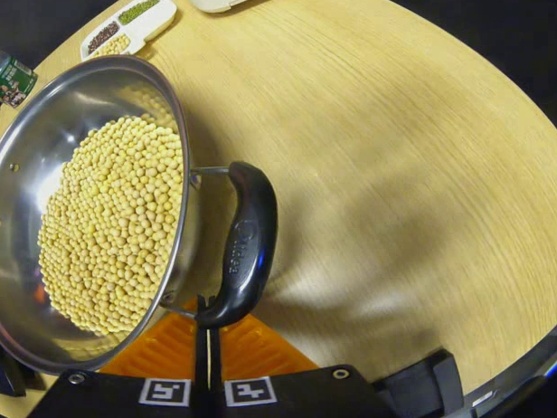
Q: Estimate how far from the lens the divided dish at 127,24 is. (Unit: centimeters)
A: 27.9 cm
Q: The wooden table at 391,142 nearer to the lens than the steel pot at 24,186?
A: yes
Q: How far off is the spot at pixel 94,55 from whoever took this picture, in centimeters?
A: 27.4 cm
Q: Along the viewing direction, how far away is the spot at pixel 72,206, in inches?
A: 8.3 in
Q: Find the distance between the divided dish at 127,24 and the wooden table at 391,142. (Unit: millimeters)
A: 372 mm
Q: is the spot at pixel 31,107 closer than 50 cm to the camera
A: yes
